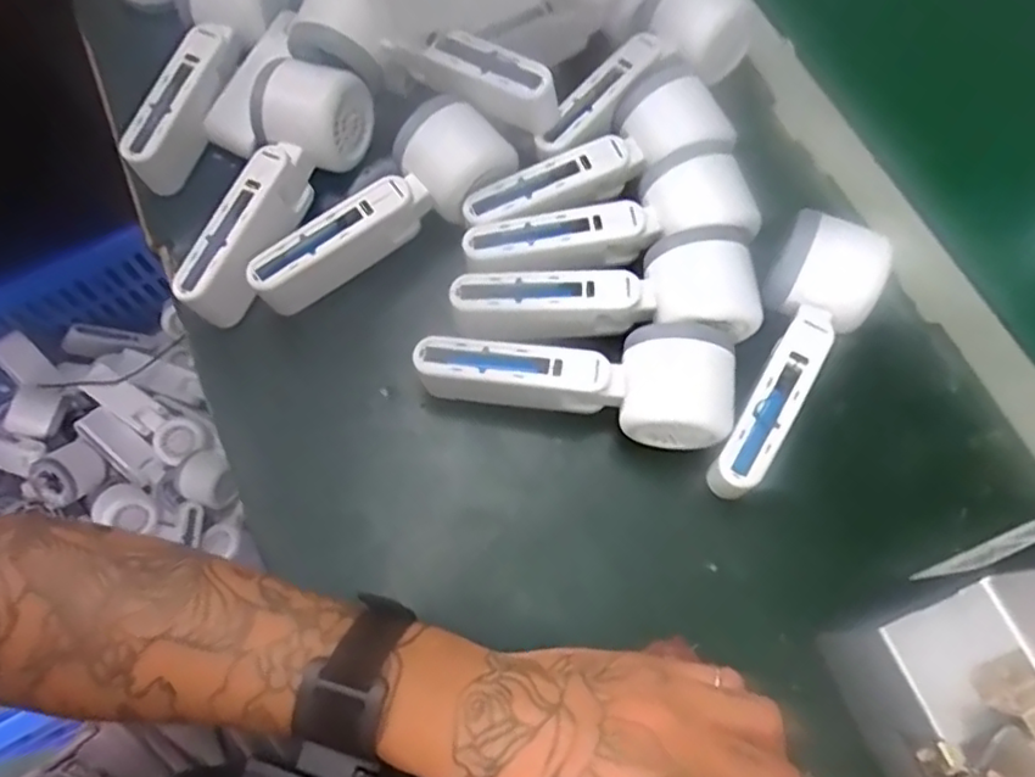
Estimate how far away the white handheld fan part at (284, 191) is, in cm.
40.5
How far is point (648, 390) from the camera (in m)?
0.358
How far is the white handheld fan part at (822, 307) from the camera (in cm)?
38.2
